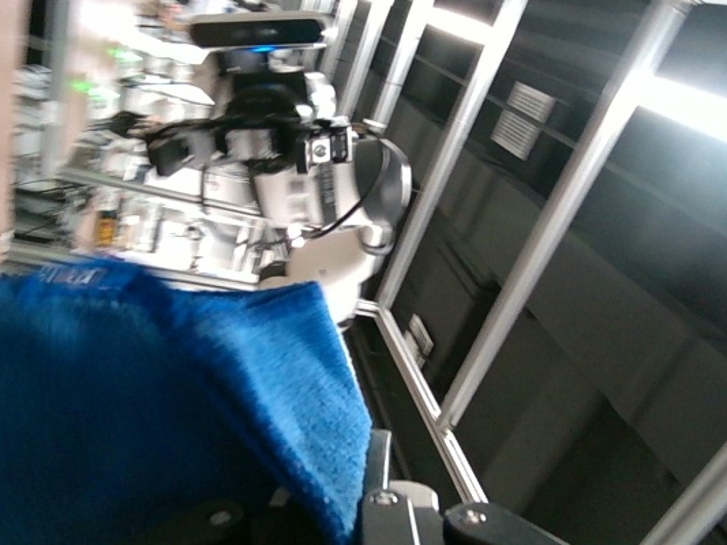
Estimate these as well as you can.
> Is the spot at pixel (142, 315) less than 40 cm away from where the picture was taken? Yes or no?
yes
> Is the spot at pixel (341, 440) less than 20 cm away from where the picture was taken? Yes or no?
yes
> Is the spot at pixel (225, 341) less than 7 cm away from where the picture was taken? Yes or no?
no
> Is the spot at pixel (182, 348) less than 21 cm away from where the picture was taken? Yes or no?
yes
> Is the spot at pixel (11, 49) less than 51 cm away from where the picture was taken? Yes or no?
no
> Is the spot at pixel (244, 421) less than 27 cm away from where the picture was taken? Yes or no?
yes
